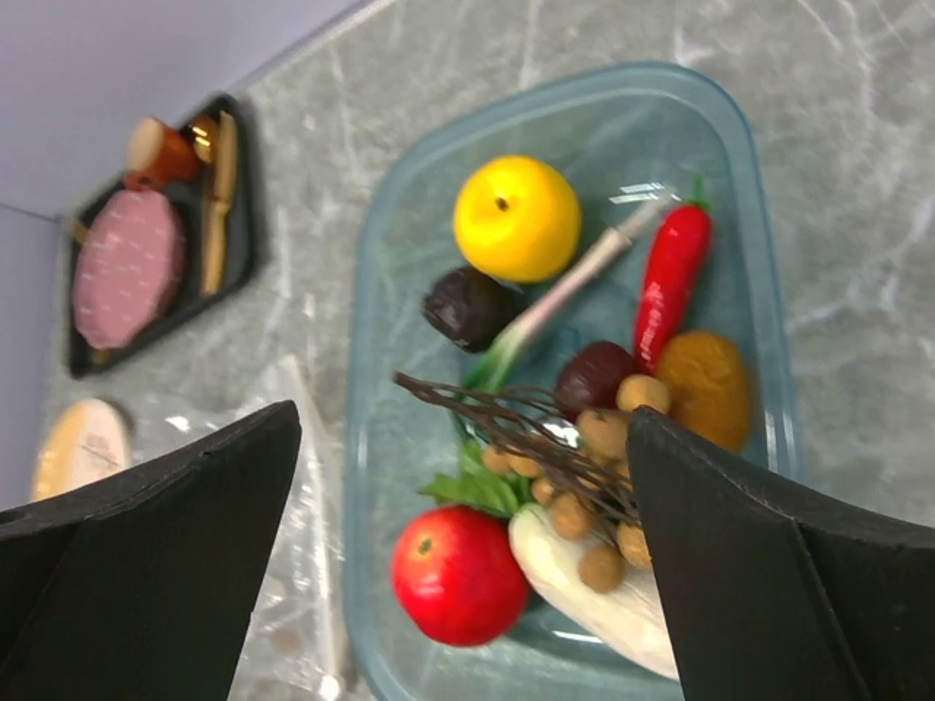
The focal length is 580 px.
If the photo were a map with north at the top, would the red chili at (682, 237) be south of the red apple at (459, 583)?
a. no
b. yes
a.
Reading the photo left to right like a line of English text, do you come to the red chili at (682, 237) before or after the photo's centre?
a. before
b. after
b.
If this photo were cut into a left photo and a right photo, which one, right or left, would the red chili at (682, 237) mostly be missing from?
a. left
b. right
a.
